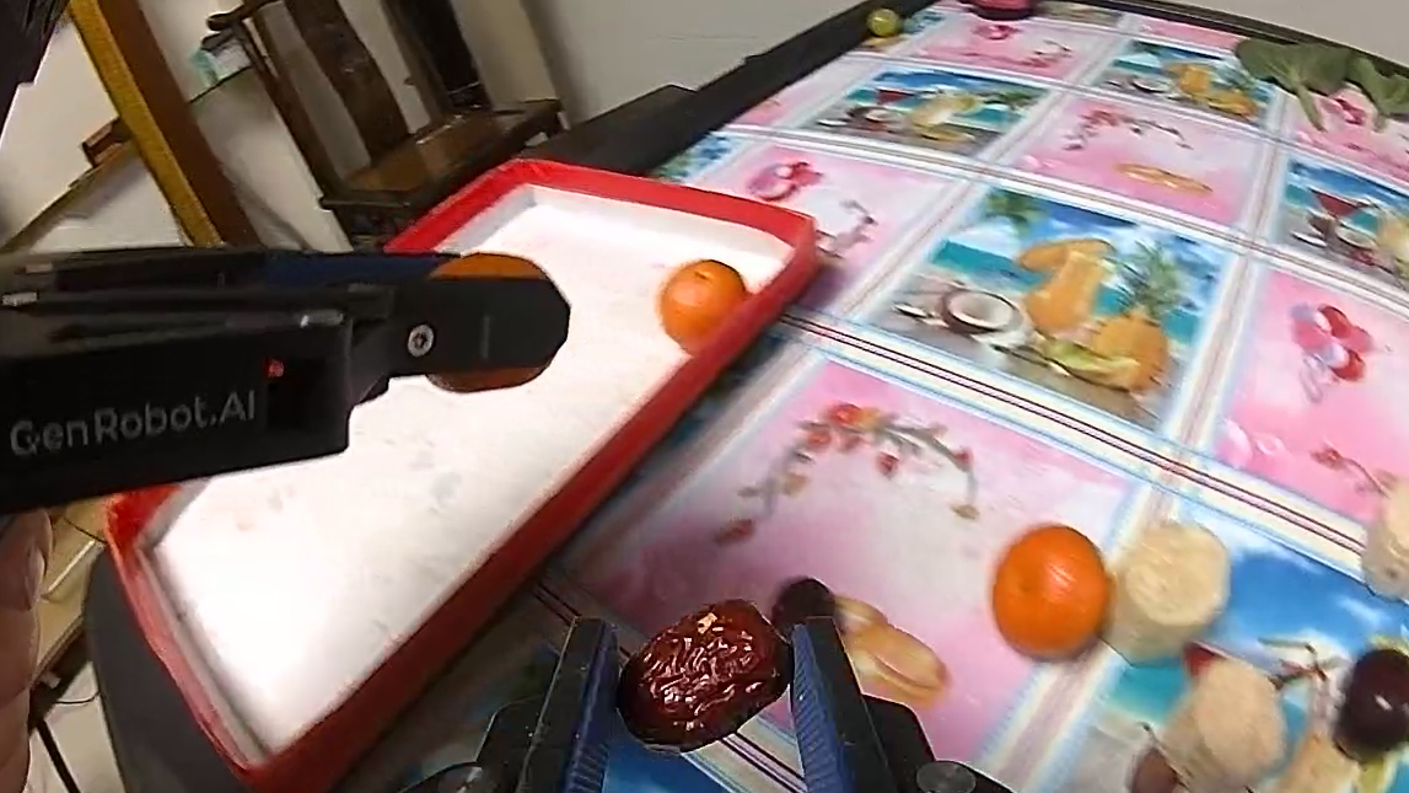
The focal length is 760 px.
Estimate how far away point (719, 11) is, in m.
1.599
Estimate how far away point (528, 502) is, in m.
0.265
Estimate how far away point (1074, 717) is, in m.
0.171
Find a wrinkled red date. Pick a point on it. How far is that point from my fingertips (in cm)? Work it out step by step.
Where the fingertips would meet: at (706, 654), depth ~ 12.9 cm
Wrinkled red date: at (715, 668), depth ~ 11.9 cm
Forward = object depth - fingertip depth = 11.9 - 12.9 = -1.0 cm
Right of the fingertips ~ 0.1 cm
Down from the fingertips ~ -0.1 cm
Straight-line distance = sqrt(forward**2 + right**2 + down**2) = sqrt((-1.0)**2 + 0.1**2 + (-0.1)**2) = 1.0 cm
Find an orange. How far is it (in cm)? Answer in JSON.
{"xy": [1049, 585], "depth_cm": 17.1}
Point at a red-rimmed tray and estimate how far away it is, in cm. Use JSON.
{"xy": [299, 596], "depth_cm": 25.6}
